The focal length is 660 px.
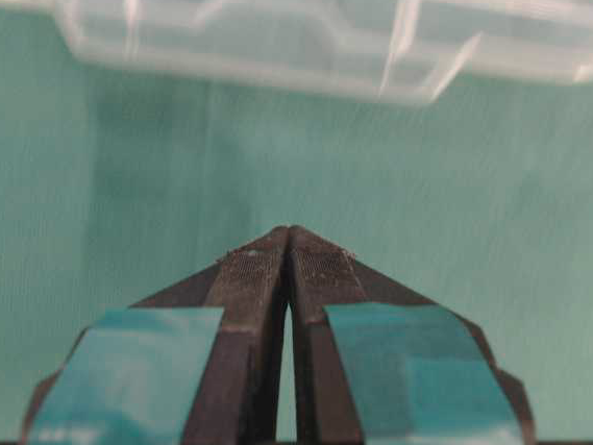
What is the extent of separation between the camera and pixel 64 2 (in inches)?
6.37

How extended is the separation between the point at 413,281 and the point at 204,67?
8.7 cm

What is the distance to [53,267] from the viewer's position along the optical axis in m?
0.181

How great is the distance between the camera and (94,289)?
0.606 feet

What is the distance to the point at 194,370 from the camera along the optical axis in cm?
7.5

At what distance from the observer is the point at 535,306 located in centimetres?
20.7

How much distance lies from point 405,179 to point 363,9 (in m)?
0.048

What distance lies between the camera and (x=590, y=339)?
0.699 feet

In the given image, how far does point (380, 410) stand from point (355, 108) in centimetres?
12.3

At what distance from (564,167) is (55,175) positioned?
0.144 m

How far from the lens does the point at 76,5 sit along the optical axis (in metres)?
0.162

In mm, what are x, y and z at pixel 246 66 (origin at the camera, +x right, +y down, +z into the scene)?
(-13, -41, 173)

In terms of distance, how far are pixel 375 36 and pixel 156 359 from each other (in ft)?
0.404

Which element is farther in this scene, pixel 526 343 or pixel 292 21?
pixel 526 343

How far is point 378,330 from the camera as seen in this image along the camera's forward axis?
8.3 centimetres

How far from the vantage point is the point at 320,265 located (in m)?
0.117

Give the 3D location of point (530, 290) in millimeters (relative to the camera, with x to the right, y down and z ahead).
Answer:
(72, 21, 205)

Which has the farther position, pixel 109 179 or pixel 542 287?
pixel 542 287

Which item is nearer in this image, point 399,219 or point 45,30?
point 45,30

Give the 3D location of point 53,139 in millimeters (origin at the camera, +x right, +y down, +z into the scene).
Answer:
(-63, -22, 171)

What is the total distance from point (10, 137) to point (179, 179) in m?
0.045
